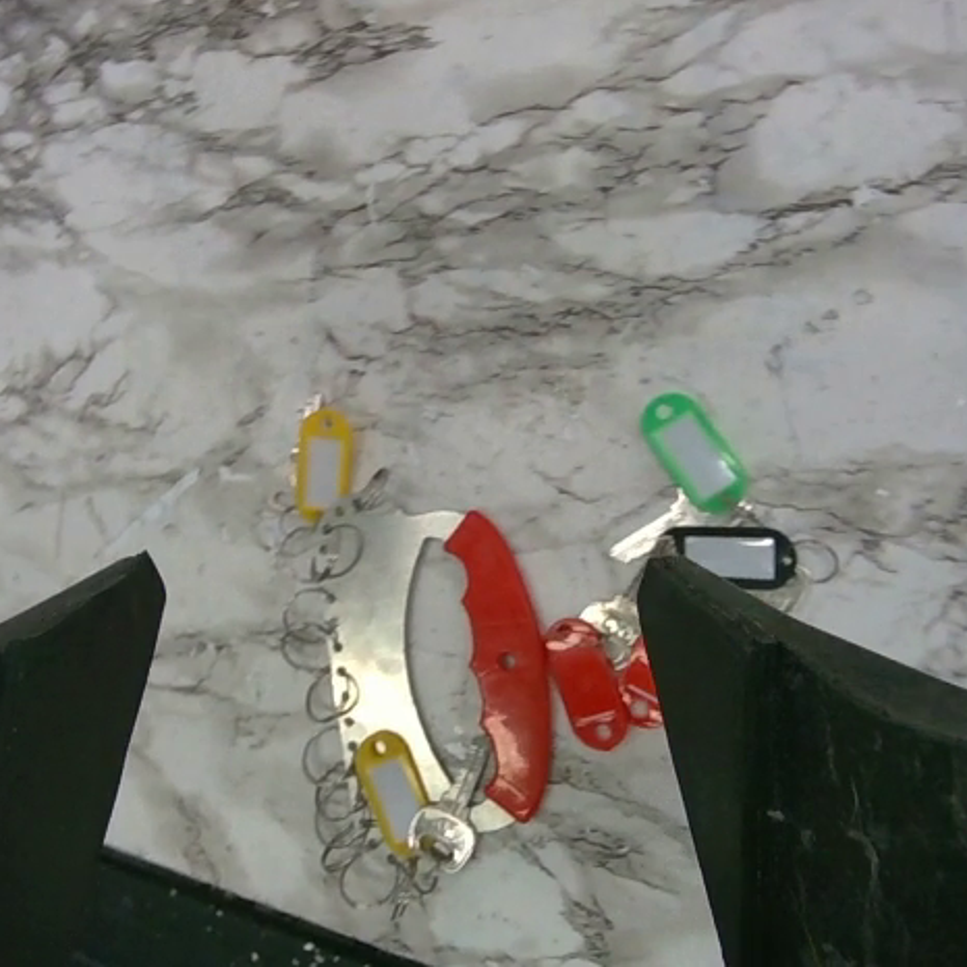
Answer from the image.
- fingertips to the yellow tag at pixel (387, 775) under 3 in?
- no
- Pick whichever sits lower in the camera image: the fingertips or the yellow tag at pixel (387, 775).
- the yellow tag at pixel (387, 775)
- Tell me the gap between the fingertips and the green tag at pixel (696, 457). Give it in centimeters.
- 17.9 cm
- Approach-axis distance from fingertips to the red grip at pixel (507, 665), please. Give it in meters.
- 0.061 m
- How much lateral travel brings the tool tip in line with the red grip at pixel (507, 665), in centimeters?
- 3.5 cm right
